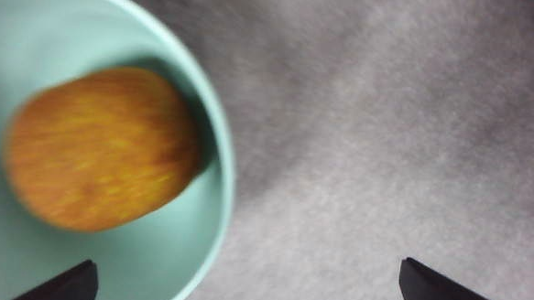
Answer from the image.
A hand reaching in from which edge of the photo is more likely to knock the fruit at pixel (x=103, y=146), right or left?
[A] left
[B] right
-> A
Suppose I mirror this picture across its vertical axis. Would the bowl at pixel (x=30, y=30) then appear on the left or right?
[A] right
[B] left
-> A
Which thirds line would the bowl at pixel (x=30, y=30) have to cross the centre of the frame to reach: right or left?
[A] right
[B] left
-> A
